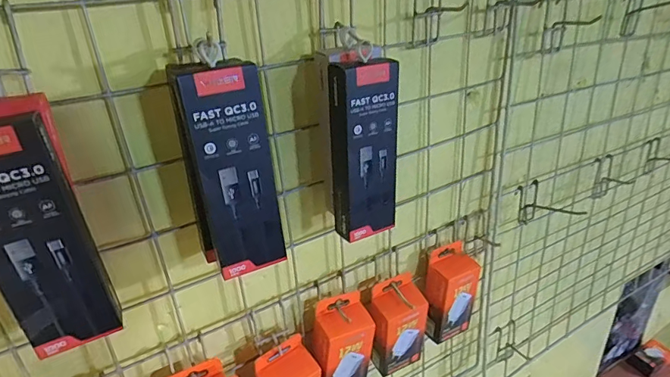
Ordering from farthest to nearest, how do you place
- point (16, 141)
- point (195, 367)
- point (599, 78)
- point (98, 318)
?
1. point (599, 78)
2. point (195, 367)
3. point (98, 318)
4. point (16, 141)

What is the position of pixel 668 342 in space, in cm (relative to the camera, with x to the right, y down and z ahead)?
(120.5, 55.7, 154.0)

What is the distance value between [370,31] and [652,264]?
0.921 m

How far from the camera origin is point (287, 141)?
385mm

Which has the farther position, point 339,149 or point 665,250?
point 665,250

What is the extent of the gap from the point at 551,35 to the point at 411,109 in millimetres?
193

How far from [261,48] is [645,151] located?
69.7cm

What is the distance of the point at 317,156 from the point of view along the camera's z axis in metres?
0.405

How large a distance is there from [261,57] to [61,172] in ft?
0.550

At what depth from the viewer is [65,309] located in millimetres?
270

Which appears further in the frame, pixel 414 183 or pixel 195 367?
pixel 414 183

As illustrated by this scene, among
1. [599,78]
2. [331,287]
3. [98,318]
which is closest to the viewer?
[98,318]

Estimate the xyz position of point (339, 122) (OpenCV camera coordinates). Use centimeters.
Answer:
(0.4, -5.3, 33.9)

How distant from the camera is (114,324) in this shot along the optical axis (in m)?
0.289

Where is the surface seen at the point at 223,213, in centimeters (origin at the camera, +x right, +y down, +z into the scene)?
(-7.9, 1.7, 30.0)

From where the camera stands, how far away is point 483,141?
0.526m

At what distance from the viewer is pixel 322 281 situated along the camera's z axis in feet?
1.552

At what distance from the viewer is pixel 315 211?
17.14 inches

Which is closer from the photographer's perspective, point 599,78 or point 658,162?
point 599,78

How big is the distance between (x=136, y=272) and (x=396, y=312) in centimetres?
26.7

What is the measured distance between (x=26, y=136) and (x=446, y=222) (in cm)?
44.3

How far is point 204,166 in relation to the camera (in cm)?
28.3

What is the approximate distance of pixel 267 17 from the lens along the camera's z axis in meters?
0.336
